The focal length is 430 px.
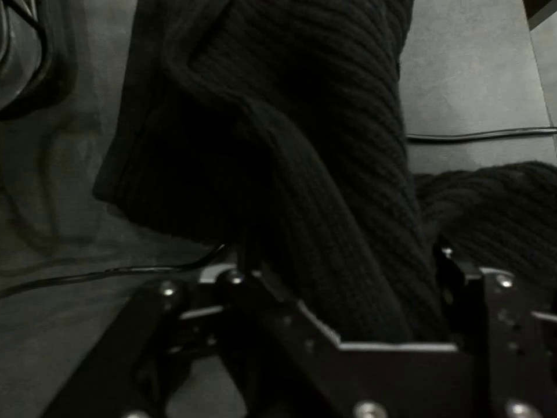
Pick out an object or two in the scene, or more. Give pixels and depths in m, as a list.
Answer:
- black cloth (306,110): 0.165 m

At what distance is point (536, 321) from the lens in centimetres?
9.9

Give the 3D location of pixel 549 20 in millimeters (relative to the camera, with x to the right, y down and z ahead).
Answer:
(722, -504, 1159)

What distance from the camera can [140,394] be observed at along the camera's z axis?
0.262 ft

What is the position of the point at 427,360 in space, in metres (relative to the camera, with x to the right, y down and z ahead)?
(0.032, 0.033, 0.094)

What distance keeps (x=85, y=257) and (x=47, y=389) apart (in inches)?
3.59

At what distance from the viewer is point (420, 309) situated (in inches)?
4.70

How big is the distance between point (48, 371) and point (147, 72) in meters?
0.206

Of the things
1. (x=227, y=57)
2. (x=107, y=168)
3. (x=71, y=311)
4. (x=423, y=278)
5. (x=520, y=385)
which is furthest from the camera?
(x=71, y=311)

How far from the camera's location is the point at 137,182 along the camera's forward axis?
25.4cm

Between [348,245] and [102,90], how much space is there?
22.7 centimetres

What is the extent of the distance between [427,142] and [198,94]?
0.512ft

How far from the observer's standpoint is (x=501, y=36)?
0.264 metres

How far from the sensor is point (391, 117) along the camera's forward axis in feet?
0.449

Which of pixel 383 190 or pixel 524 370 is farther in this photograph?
pixel 383 190

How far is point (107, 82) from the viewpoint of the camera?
27.9 centimetres

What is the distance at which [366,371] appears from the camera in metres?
0.079

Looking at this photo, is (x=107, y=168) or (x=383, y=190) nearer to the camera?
(x=383, y=190)
